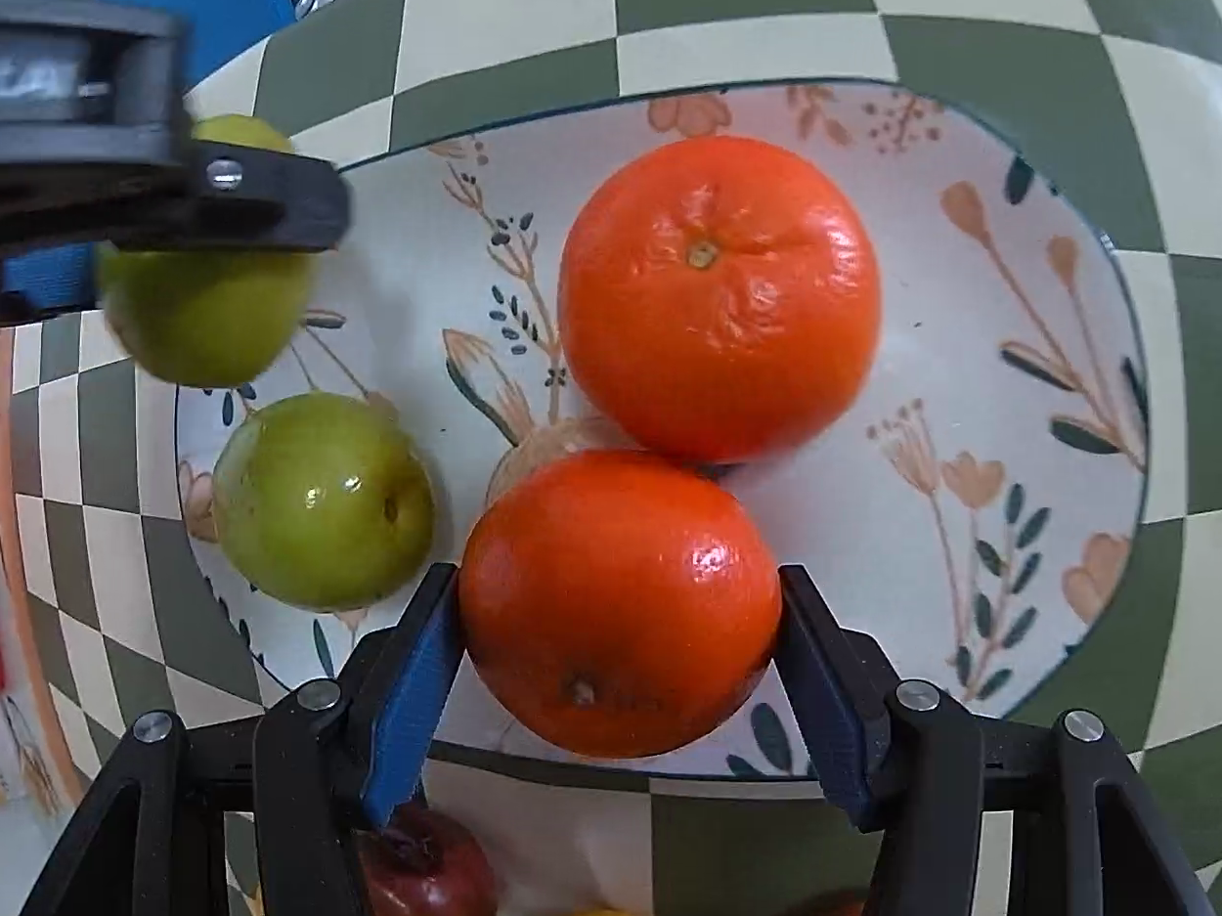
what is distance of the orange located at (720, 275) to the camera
The camera is 9.5 cm from the orange located at (720, 275).
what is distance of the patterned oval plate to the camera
The camera is 12.5 cm from the patterned oval plate.
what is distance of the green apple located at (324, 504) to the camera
The camera is 12.5 cm from the green apple located at (324, 504).
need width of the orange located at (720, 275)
5.8 cm wide.
